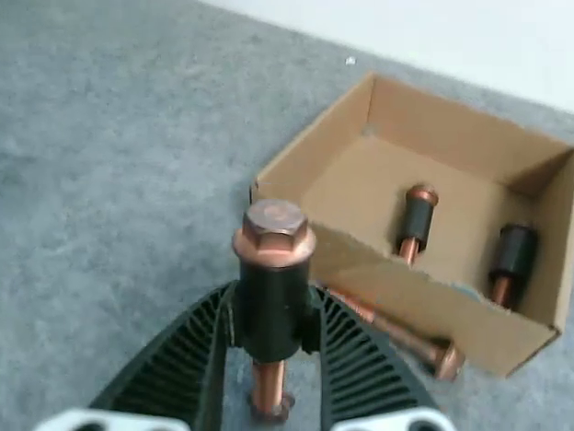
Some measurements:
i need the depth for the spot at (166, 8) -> 0.486 meters
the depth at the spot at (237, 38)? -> 0.448 meters
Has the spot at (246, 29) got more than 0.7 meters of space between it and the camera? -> no
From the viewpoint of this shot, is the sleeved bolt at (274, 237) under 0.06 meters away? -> no
